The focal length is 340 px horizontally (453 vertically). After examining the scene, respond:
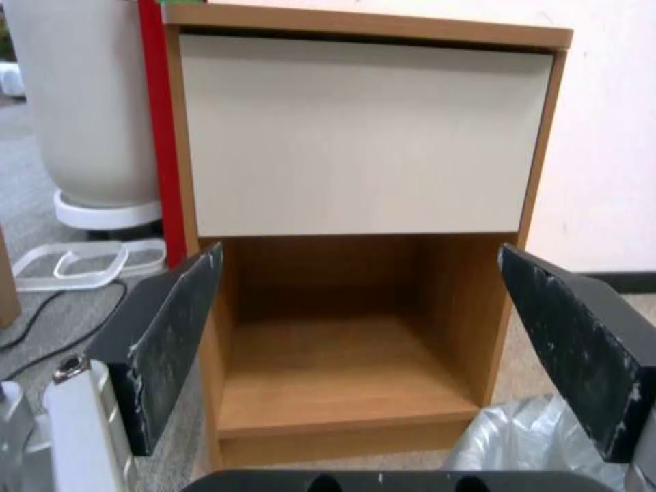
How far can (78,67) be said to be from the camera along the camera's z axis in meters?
0.77

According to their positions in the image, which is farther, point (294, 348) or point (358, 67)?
point (294, 348)

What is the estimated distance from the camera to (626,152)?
2.535 feet

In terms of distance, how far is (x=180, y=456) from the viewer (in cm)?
48.2

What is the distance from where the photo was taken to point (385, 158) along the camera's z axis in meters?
0.34

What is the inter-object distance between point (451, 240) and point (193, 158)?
1.416 ft

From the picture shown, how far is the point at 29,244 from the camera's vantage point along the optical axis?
0.94 m

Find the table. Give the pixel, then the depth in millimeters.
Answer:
[363,136], 332 millimeters

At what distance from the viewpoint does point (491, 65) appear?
322 millimetres

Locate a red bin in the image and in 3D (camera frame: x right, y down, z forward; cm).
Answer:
(161,136), at (-39.2, -19.4, 77.4)

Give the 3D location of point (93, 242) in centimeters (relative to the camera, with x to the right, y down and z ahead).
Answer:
(-66.8, -1.1, 93.3)

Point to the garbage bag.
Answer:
[526,438]

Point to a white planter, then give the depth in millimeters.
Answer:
(82, 109), 804 millimeters

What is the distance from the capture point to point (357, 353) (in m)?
0.56

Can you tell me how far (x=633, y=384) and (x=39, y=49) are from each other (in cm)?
106.6

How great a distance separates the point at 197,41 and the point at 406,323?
19.26 inches

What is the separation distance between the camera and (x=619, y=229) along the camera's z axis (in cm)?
83.7

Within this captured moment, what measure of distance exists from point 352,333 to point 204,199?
34.6 centimetres

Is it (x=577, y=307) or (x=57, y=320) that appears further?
(x=57, y=320)

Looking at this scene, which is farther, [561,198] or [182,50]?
[561,198]

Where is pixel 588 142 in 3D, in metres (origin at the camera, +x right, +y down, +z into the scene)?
(0.588, -0.179, 0.753)
